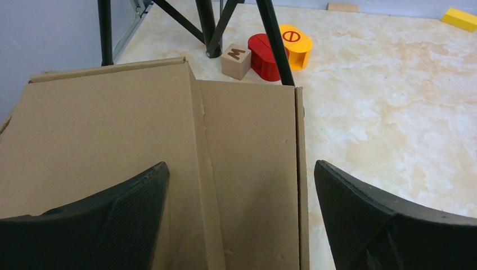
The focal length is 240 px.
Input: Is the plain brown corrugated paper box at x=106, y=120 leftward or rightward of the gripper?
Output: left
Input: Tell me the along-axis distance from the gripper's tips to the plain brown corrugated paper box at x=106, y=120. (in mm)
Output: 28 mm
